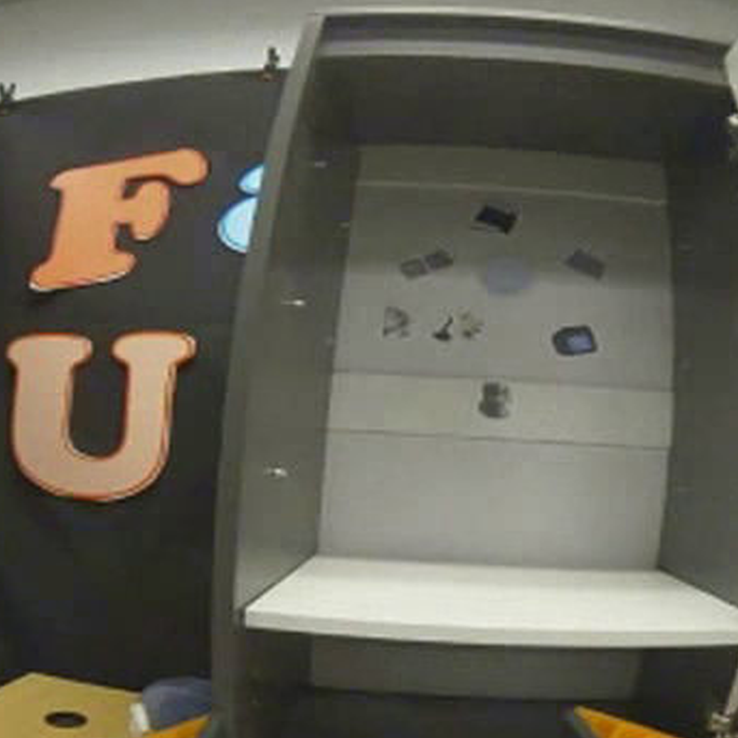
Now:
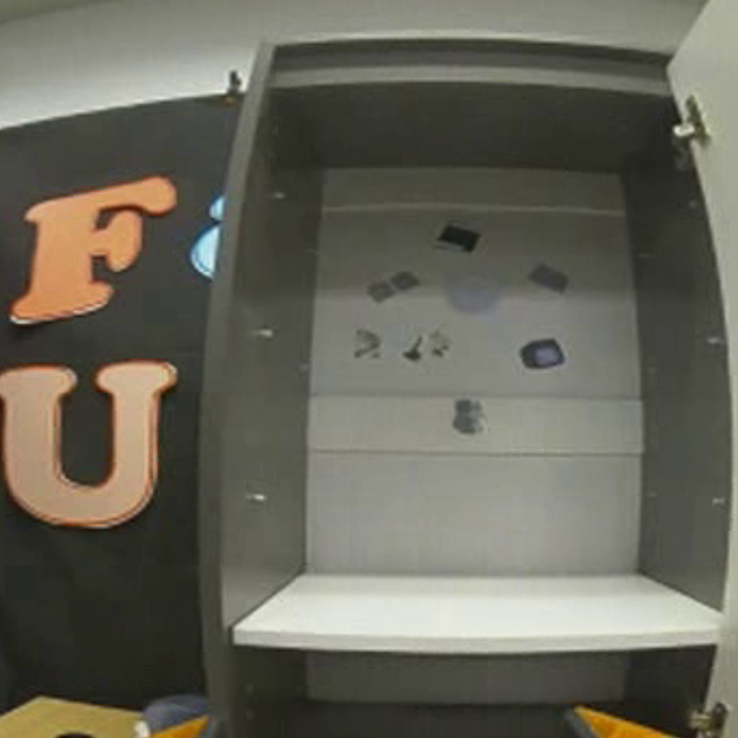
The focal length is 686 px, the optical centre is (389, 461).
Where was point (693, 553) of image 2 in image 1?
[721, 550]
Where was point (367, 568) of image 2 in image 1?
[383, 553]
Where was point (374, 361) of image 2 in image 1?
[402, 340]
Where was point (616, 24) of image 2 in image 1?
[668, 13]
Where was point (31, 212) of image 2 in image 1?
[56, 179]
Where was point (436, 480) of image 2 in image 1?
[459, 464]
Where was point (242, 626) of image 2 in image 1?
[252, 608]
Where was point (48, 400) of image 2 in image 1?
[62, 368]
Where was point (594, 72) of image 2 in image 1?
[648, 57]
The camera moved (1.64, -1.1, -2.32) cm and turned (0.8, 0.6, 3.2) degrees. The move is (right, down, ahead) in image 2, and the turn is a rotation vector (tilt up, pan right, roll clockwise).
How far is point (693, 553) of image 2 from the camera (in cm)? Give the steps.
Match in image 1: (721, 550)
Lens distortion: too large to triangulate
Estimated depth ≈ 57.5 cm
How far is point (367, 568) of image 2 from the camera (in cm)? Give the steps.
Match in image 1: (383, 553)
Lens distortion: too large to triangulate
Estimated depth ≈ 78.1 cm
